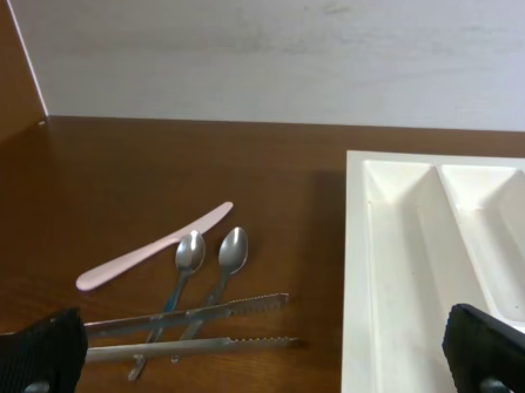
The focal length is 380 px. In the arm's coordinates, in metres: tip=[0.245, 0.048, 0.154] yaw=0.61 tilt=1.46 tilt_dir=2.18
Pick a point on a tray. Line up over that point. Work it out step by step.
Tray: pixel (505, 236)
Spot straight below the gripper: below the image
Gap right in the image ≈ 0.231 m
Gap up in the image ≈ 0.231 m
Image right, in the arm's axes = (cos(yaw), sin(yaw)) = (cos(0.61), sin(0.61)) = (0.820, 0.573)
Image up, in the arm's axes = (-sin(yaw), cos(yaw)) = (-0.573, 0.820)
Move = gap right × image right + gap up × image up = 0.231 × (0.820, 0.573) + 0.231 × (-0.573, 0.820) = (0.057, 0.322) m
Goal = tip + move = (0.245, 0.048) + (0.057, 0.322) = (0.302, 0.370) m
Distance to move = √(0.057² + 0.322²) = 0.327 m
Lined up before moving (within 0.02 m)? 0.327 ≥ 0.02, so no
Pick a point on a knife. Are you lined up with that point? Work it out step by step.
Knife: pixel (95, 277)
Spot straight below the gripper: below the image
Gap right in the image ≈ -0.162 m
Gap up in the image ≈ 0.187 m
Image right, in the arm's axes = (cos(yaw), sin(yaw)) = (cos(0.61), sin(0.61)) = (0.820, 0.573)
Image up, in the arm's axes = (-sin(yaw), cos(yaw)) = (-0.573, 0.820)
Move = gap right × image right + gap up × image up = -0.162 × (0.820, 0.573) + 0.187 × (-0.573, 0.820) = (-0.240, 0.061) m
Goal = tip + move = (0.245, 0.048) + (-0.240, 0.061) = (0.005, 0.109) m
Distance to move = √((-0.240)² + 0.061²) = 0.248 m
Lined up (within 0.02 m)? 0.248 ≥ 0.02, so no
